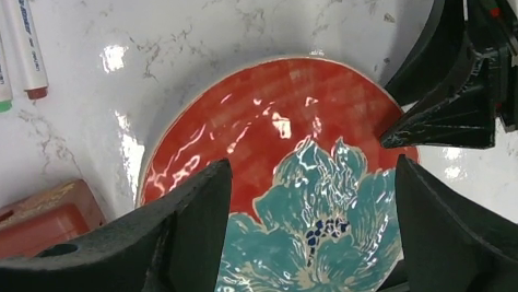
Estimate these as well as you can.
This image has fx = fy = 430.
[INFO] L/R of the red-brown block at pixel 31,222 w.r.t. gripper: Left.
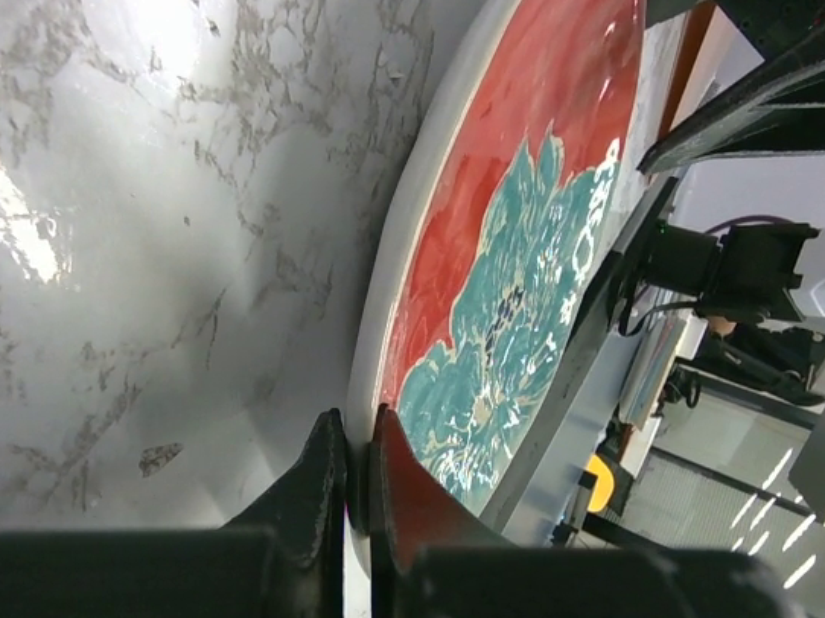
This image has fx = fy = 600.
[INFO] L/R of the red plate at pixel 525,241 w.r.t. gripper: Right.
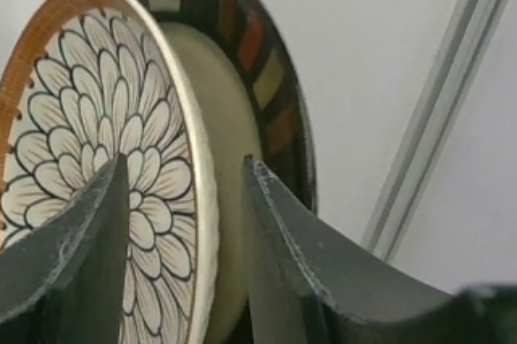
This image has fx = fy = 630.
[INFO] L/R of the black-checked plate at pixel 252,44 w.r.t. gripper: Right.
